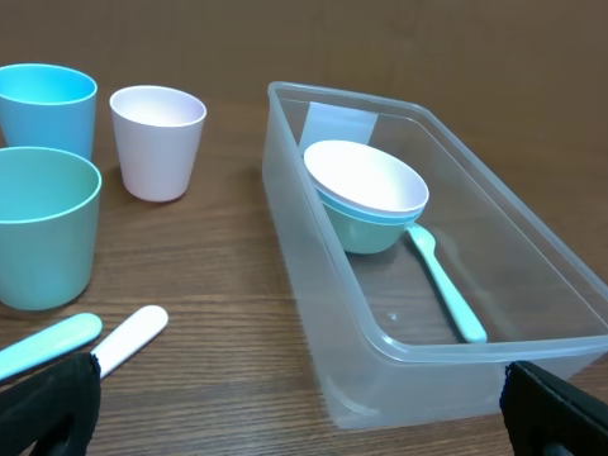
<question>Which has the larger distance to the camera, the spot at x=373, y=155 or the spot at x=424, y=381?</question>
<answer>The spot at x=373, y=155</answer>
<question>Tell which is farther away: the spot at x=369, y=335 or the spot at x=521, y=280.</question>
<answer>The spot at x=521, y=280</answer>
<question>I need to know which is nearer the camera, the spot at x=131, y=265 or the spot at x=270, y=376.</question>
<answer>The spot at x=270, y=376</answer>
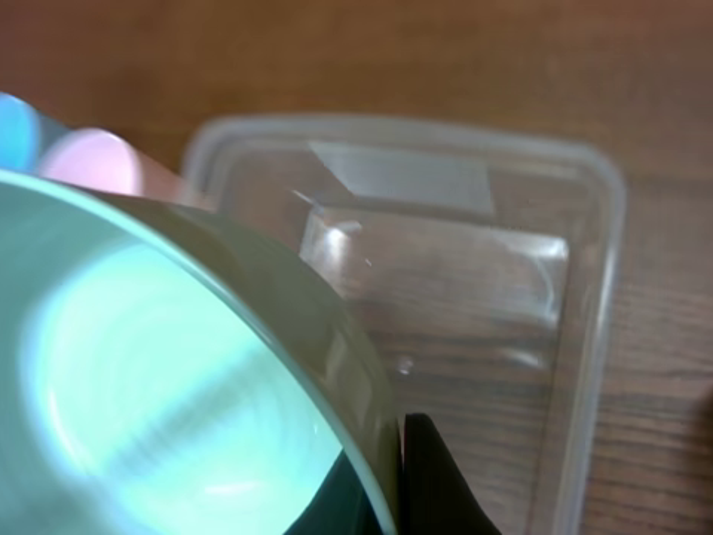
<question>Which has the larger distance to the camera, the spot at x=430, y=43 or the spot at x=473, y=367?</question>
<answer>The spot at x=430, y=43</answer>
<question>Tell which is farther away: the spot at x=482, y=37 or the spot at x=104, y=106.</question>
<answer>The spot at x=104, y=106</answer>
<question>I need to know which is nearer the camera, the spot at x=327, y=97 or the spot at x=181, y=449.</question>
<answer>The spot at x=181, y=449</answer>
